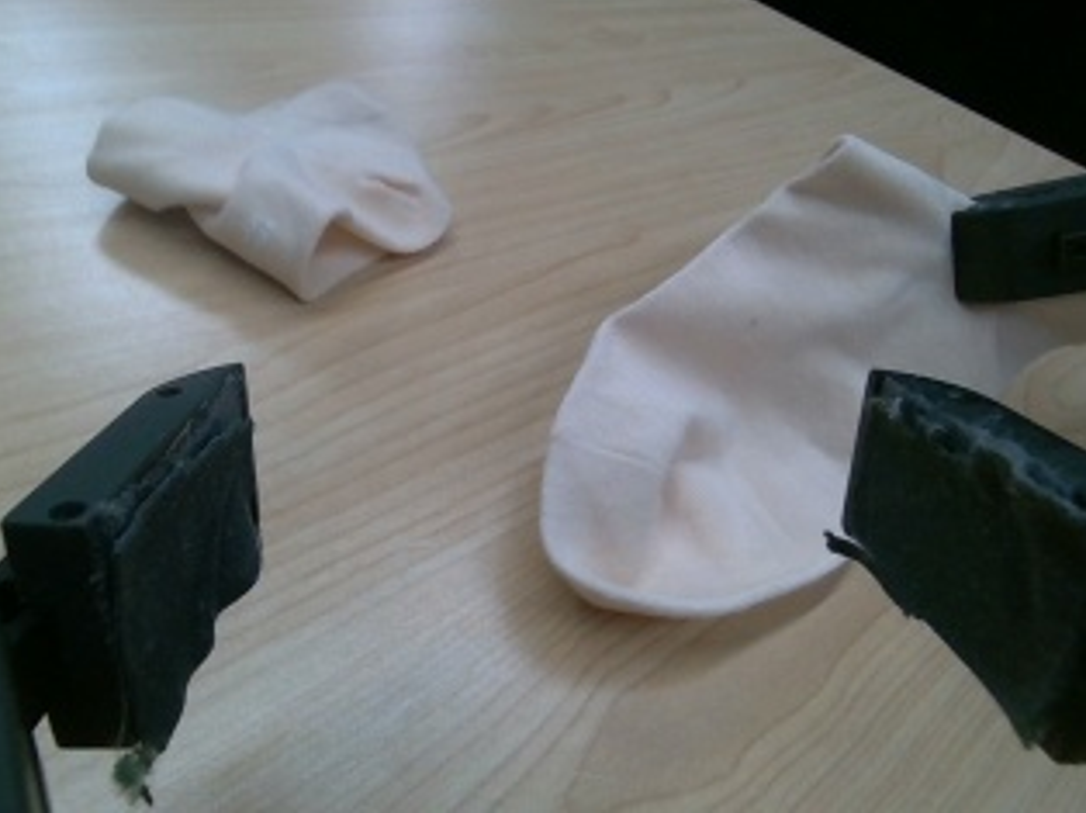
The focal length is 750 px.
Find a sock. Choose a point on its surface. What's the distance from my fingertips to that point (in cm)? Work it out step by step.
Where the fingertips would meet: pixel (541, 447), depth ≈ 11.4 cm
Sock: pixel (302, 181), depth ≈ 20.4 cm
Forward = object depth - fingertip depth = 20.4 - 11.4 = 9.0 cm
Right of the fingertips ≈ -5.7 cm
Down from the fingertips ≈ -6.6 cm
Total distance = √(forward² + right² + down²) = √(9.0² + (-5.7)² + (-6.6)²) = 12.5 cm
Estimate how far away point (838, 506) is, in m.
0.18
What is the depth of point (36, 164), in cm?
23.0
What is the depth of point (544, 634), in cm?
15.2
